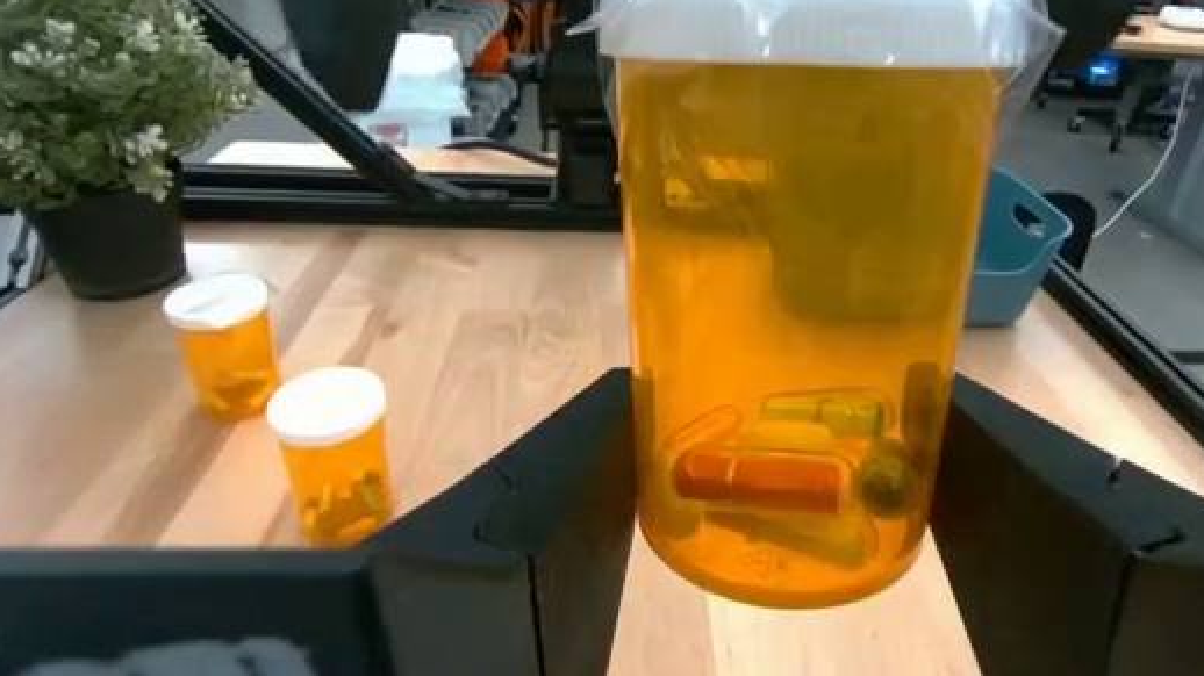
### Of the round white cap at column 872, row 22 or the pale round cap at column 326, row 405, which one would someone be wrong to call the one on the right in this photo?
the pale round cap

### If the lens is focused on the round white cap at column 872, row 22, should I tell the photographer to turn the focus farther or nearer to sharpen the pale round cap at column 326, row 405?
farther

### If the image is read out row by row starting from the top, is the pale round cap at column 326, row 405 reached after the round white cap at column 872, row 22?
yes

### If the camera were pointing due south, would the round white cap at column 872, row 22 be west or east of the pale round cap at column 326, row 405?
west

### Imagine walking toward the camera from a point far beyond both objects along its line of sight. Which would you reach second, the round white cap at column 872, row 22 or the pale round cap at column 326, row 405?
the round white cap

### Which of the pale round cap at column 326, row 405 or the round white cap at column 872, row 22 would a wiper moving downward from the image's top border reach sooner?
the round white cap

